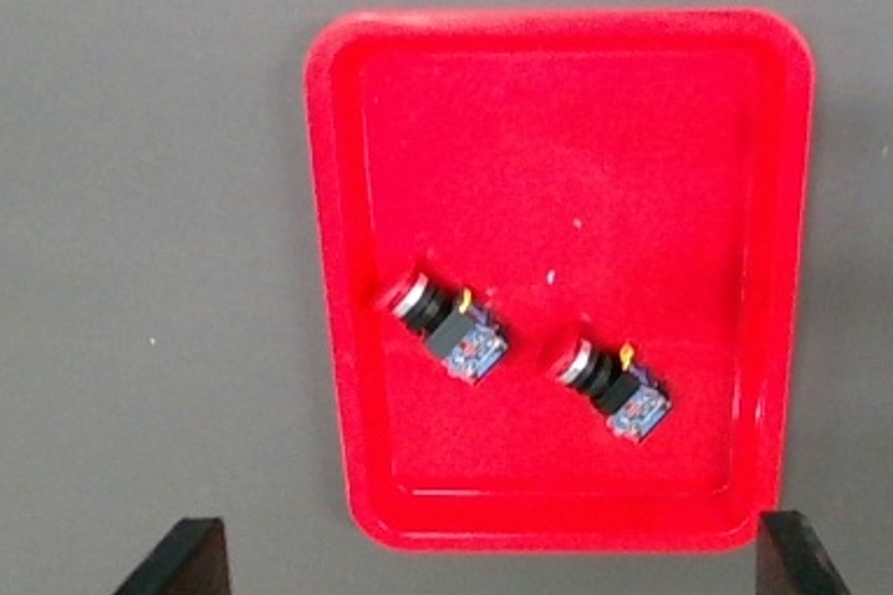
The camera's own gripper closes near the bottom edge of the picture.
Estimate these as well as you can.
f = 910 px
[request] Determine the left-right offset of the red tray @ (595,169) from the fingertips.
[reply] The arm's lateral step to align the jaws with the red tray @ (595,169) is 3.4cm right.
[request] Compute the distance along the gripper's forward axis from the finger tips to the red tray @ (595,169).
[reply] Along the tool axis, the red tray @ (595,169) sits beyond the tool tip by 35.8cm.
